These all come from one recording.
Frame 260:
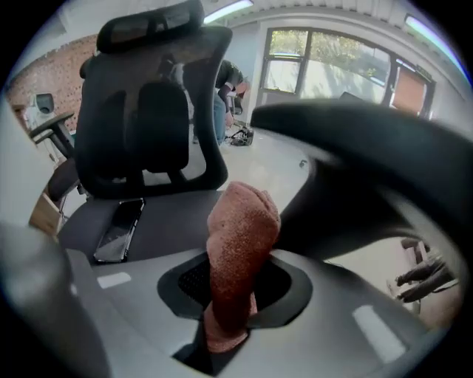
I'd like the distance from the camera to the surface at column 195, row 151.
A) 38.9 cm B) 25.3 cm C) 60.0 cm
B
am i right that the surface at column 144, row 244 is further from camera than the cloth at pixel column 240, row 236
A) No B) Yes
B
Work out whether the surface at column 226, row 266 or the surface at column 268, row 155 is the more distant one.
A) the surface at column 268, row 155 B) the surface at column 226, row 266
A
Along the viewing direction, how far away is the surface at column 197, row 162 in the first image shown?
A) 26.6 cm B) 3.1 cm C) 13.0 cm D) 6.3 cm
A
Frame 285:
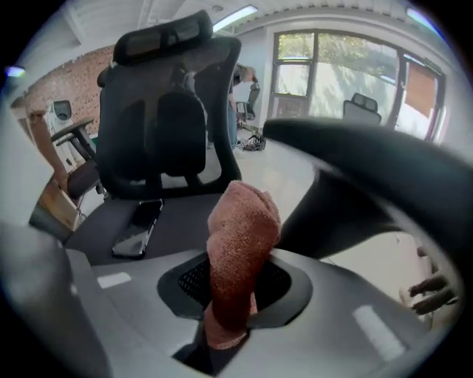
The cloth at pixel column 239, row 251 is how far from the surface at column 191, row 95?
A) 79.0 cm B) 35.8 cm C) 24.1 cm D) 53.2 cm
B
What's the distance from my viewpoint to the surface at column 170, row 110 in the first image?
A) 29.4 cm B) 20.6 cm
B
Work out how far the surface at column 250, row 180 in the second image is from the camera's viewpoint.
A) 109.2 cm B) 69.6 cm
A
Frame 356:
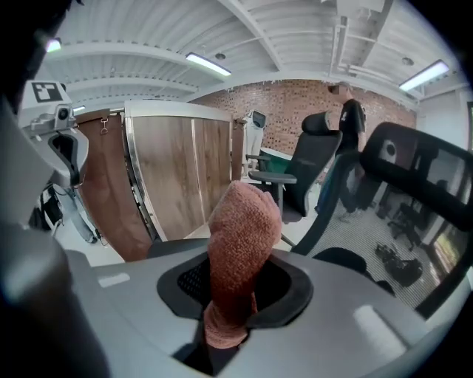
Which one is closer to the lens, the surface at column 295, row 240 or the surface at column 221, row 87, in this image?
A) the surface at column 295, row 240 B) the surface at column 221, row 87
A
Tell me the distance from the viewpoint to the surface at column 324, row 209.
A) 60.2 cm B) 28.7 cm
B
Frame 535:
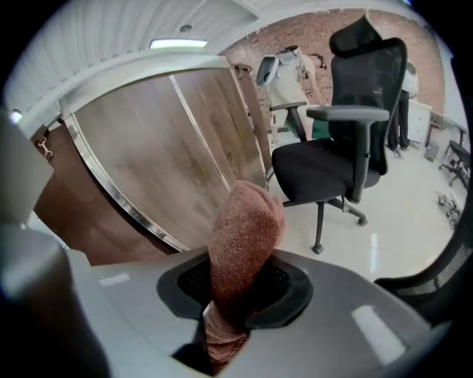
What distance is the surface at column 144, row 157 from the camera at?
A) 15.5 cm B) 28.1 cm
B
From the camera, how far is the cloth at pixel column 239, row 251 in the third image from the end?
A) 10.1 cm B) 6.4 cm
B
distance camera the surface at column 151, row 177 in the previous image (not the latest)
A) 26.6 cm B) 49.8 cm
B
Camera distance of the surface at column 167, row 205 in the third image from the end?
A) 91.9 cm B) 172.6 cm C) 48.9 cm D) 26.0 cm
D
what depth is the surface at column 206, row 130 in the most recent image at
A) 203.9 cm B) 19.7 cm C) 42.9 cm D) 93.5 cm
C
